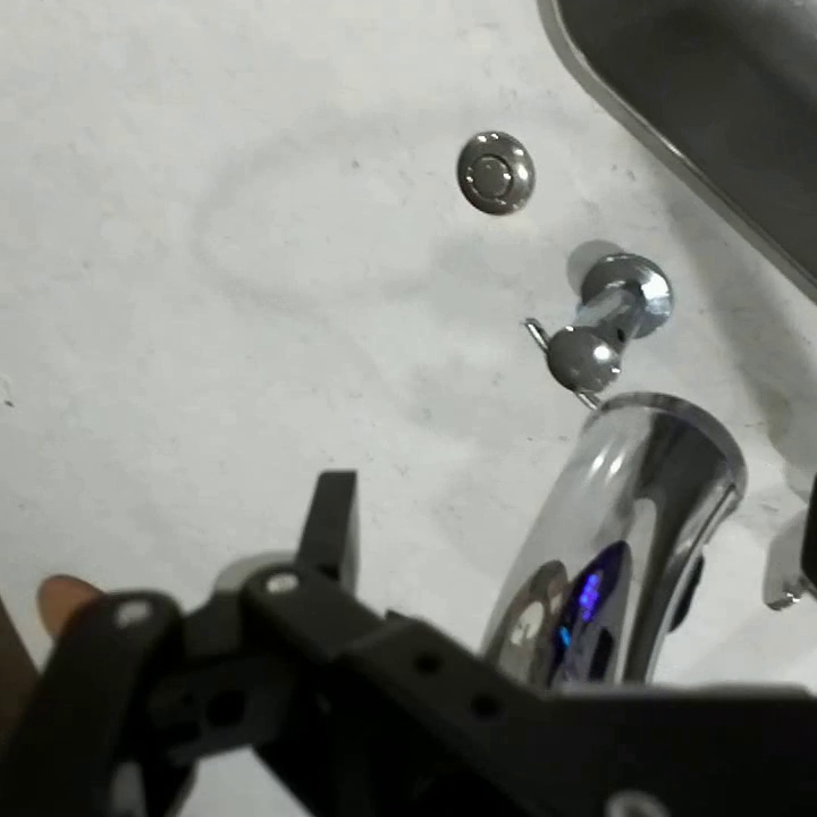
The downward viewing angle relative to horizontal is 47 deg.
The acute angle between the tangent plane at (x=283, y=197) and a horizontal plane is 0 deg.
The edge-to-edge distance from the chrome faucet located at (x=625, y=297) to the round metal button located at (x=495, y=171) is 5 cm.
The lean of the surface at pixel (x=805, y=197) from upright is 5 deg.
